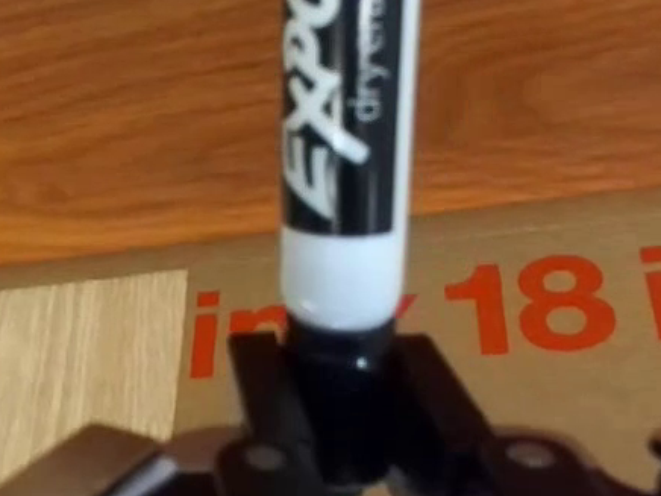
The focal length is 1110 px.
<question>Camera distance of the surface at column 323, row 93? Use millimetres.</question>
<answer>About 142 millimetres</answer>
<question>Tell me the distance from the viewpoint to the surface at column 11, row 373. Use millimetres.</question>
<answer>About 326 millimetres</answer>
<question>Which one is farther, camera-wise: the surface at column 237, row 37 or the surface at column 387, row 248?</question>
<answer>The surface at column 237, row 37</answer>
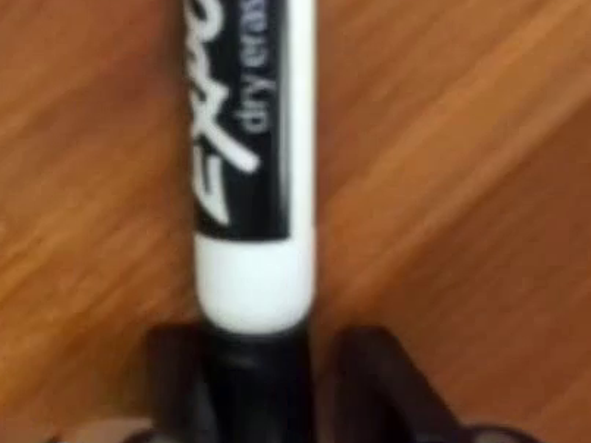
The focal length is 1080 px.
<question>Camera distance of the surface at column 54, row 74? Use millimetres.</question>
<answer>About 154 millimetres</answer>
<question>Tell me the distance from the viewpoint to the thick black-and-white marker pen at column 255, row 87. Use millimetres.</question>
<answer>About 146 millimetres</answer>
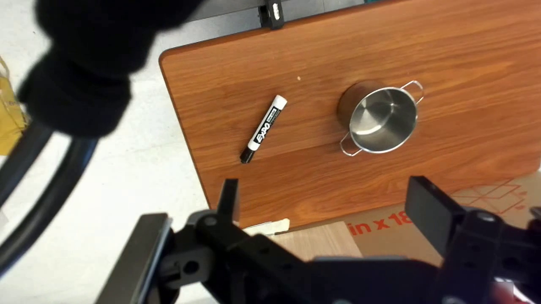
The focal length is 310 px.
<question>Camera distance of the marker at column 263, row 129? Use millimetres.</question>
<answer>About 475 millimetres</answer>
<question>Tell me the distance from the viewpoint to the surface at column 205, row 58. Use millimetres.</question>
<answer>About 435 millimetres</answer>
